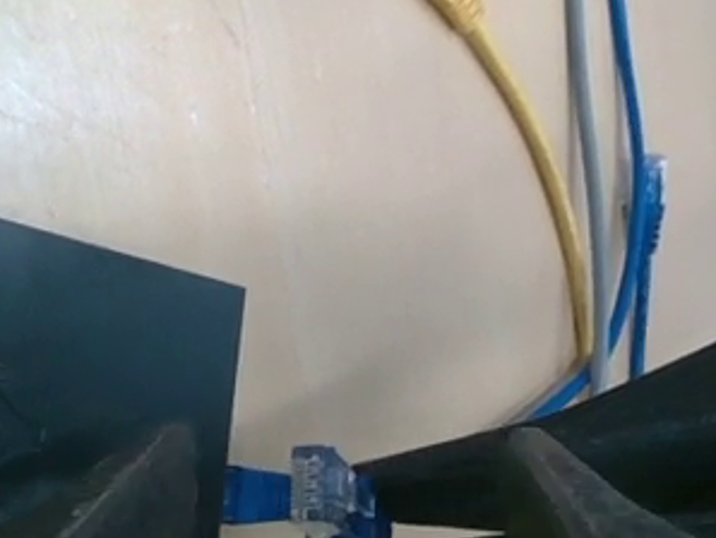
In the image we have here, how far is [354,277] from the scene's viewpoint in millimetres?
267

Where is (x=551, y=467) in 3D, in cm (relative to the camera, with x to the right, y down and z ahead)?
(2.5, 2.6, 11.9)

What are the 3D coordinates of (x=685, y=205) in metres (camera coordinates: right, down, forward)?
(0.166, -0.032, 0.473)

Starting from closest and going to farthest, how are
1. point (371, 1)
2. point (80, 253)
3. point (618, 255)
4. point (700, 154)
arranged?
point (80, 253)
point (371, 1)
point (618, 255)
point (700, 154)

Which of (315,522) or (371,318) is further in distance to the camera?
(371,318)

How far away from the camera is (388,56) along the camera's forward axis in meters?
0.284

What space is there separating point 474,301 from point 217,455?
0.143 m

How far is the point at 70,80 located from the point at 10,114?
0.65 inches

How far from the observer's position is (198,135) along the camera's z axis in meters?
0.225

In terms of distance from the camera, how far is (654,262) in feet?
1.431

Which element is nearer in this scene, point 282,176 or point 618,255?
point 282,176

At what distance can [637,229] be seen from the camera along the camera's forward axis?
0.398m

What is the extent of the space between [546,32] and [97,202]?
0.719 ft

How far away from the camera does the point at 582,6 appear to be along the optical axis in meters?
0.377

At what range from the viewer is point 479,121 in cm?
32.3

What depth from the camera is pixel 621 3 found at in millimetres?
407

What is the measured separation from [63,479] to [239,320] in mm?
52

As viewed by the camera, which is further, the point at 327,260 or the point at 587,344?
the point at 587,344

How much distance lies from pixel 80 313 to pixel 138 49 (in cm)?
7.1

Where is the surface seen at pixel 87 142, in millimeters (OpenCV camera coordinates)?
(-57, -26, 201)

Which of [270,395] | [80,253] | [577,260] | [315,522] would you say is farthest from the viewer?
[577,260]

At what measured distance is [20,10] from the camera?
0.626ft

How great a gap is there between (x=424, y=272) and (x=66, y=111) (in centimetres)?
13.0
